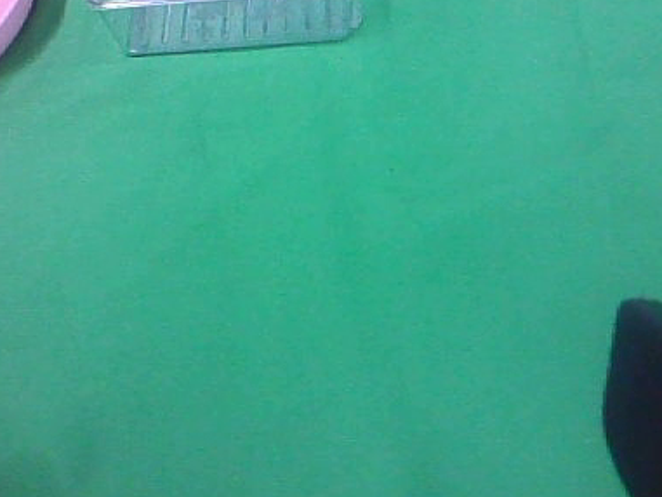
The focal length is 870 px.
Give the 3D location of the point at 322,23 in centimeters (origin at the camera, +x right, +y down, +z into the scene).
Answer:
(-0.4, -11.1, 42.1)

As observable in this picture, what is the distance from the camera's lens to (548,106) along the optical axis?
0.399 metres

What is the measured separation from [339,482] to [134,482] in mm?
76

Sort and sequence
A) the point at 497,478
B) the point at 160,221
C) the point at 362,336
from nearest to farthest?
the point at 497,478
the point at 362,336
the point at 160,221

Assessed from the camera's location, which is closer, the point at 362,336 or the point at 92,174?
the point at 362,336

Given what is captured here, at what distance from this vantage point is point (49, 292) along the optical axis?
37.2 cm

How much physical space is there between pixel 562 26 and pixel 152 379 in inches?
9.96

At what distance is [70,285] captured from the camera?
1.222 feet

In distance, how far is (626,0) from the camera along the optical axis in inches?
16.80

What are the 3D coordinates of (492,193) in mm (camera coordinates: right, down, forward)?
(69, -24, 380)

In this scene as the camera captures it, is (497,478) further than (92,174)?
No

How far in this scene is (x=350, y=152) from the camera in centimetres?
39.5

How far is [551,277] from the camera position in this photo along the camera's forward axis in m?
0.360

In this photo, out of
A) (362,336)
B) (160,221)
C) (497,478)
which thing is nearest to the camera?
(497,478)

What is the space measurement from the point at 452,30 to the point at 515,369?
0.173 m

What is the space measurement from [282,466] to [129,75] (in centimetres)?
20.8

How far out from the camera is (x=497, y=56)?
1.364 ft

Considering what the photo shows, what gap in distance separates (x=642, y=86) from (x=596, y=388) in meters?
0.147

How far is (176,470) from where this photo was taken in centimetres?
33.4

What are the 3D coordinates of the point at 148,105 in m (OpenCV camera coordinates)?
(-0.089, -0.070, 0.417)

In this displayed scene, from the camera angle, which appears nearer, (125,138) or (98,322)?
(98,322)

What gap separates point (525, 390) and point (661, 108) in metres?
0.147

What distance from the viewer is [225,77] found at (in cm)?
42.2
